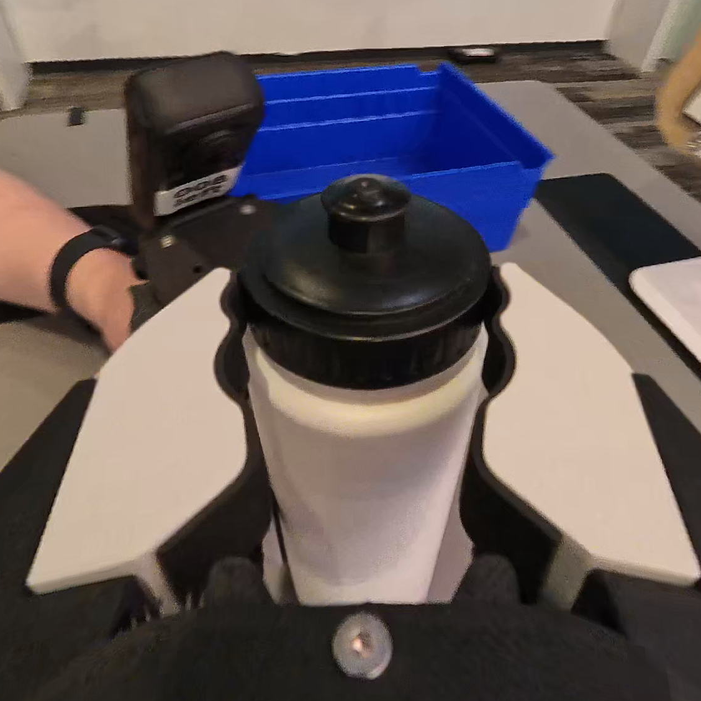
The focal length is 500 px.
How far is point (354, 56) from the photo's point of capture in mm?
2691

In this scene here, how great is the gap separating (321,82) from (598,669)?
0.54 m

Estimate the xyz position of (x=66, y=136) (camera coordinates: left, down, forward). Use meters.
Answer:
(0.333, -0.256, 0.580)

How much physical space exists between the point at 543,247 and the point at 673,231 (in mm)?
148

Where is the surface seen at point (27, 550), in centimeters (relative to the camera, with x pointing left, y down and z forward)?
(4.0, 2.4, 6.8)

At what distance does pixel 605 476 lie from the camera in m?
0.07

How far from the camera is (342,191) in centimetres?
11.7

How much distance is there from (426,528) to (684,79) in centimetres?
38.4

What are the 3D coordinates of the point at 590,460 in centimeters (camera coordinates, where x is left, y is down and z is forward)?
(-3.6, 1.6, 7.5)

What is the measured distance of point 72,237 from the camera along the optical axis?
32.8 cm

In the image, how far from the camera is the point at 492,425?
8.2cm

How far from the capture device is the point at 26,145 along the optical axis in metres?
0.56

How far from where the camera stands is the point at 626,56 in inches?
112.38

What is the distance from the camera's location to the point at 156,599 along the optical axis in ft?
0.23

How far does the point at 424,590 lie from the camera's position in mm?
223
